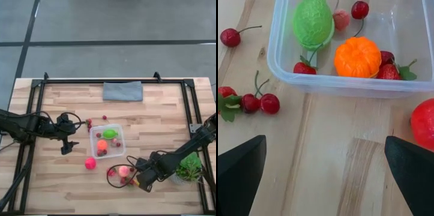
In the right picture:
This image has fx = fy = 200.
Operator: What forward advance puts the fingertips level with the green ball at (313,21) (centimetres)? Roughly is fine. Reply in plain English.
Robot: Moving straight along its axis, the tool tip reaches the level of the green ball at (313,21) after 14 centimetres.
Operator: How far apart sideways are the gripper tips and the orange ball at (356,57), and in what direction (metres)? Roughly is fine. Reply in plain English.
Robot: Measured sideways from the fingers, the position of the orange ball at (356,57) is 0.04 metres to the right.
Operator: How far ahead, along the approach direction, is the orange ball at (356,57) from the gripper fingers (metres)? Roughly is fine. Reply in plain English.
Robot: Ignoring sideways offset, the orange ball at (356,57) is ahead of the fingertips along the gripper's pointing direction by 0.12 metres.
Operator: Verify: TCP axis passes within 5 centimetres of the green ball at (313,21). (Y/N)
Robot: N
